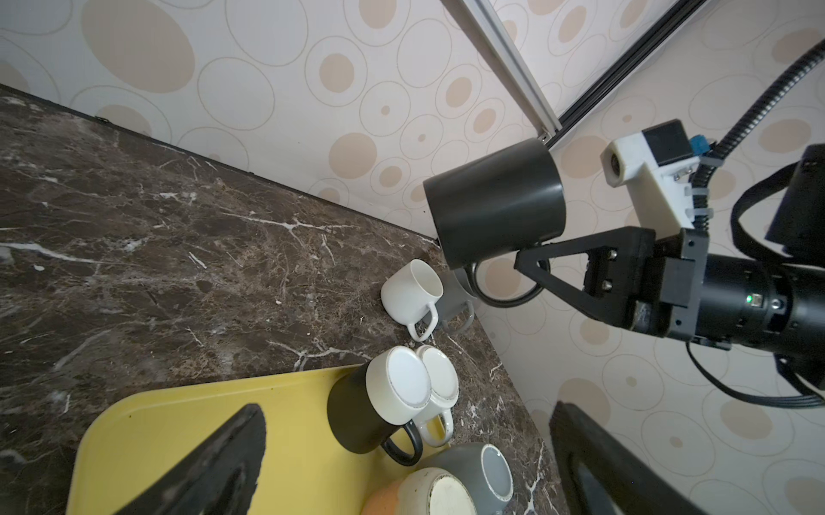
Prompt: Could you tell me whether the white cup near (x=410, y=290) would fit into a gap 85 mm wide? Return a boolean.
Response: false

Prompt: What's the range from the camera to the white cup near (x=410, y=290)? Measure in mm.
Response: 498 mm

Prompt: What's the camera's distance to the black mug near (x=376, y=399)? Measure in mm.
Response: 303 mm

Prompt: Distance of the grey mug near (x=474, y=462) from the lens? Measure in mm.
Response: 321 mm

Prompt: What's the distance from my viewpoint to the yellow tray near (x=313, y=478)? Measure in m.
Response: 0.293 m

